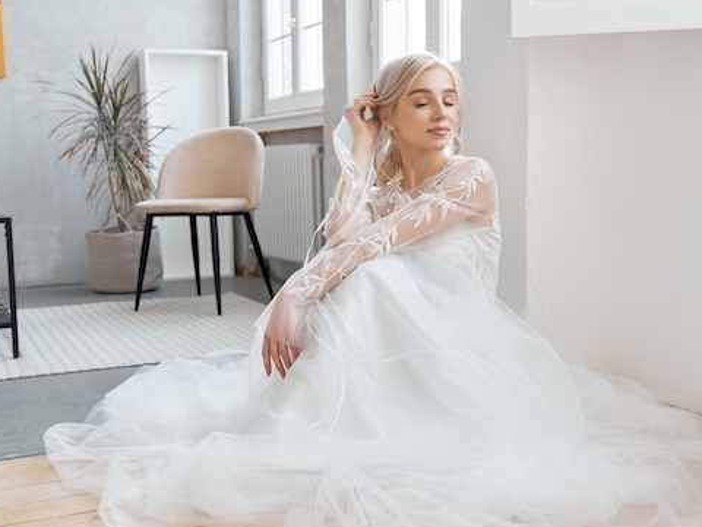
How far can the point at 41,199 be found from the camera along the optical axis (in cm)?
489

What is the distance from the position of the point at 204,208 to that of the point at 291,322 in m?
2.08

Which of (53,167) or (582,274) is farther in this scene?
(53,167)

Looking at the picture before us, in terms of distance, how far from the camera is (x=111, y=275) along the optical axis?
4549 mm

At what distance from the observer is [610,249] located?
2377 millimetres

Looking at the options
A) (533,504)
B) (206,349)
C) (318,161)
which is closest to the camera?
(533,504)

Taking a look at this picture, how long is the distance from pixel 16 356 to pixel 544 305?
1741mm

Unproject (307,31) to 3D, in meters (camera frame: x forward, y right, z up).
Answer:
(4.67, -0.23, 1.22)

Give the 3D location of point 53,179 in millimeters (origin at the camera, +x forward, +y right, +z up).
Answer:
(4909, -1668, 471)

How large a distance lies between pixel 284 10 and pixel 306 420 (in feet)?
12.1

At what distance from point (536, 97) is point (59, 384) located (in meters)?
1.59

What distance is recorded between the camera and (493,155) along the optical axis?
249 centimetres

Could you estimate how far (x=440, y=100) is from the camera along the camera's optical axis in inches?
75.4

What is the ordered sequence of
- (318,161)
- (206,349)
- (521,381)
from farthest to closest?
1. (318,161)
2. (206,349)
3. (521,381)

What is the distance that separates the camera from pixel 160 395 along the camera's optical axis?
83.1 inches

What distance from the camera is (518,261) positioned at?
2.44 m

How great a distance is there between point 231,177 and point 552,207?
2.06 meters

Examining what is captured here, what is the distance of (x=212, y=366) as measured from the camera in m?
2.33

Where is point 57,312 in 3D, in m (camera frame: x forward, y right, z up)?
(3.96, -1.33, -0.22)

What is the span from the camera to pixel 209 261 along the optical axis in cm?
517

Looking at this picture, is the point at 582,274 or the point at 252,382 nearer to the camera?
the point at 252,382

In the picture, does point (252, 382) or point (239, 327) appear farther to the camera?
point (239, 327)

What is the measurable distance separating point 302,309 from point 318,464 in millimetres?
331
